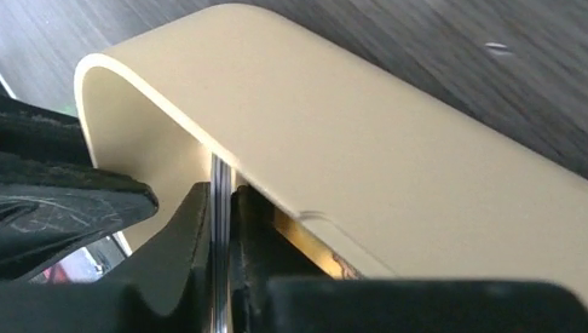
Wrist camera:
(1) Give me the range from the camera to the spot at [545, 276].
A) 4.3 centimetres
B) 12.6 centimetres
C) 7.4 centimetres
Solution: C)
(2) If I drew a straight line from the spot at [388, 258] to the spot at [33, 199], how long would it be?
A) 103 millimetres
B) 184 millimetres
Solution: A)
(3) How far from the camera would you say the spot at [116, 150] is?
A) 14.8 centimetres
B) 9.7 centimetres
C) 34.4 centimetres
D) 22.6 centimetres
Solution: A)
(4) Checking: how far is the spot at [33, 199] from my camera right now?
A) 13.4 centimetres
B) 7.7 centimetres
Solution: A)
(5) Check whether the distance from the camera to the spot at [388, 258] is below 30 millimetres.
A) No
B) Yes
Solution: A)
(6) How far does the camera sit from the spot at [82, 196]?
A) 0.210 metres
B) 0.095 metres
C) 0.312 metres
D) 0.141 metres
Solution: D)
